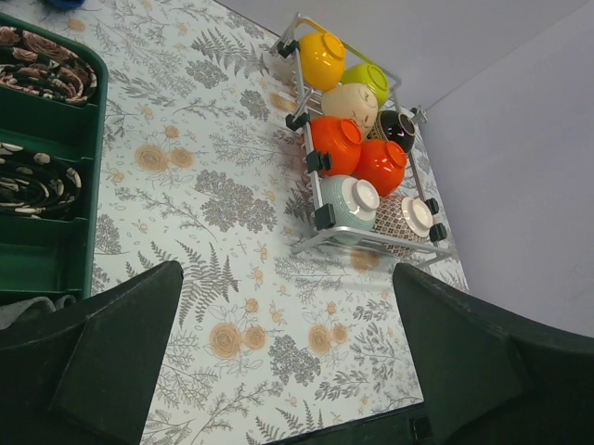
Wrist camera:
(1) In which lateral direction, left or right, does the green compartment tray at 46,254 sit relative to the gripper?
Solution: left
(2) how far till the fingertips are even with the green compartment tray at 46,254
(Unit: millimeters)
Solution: 111
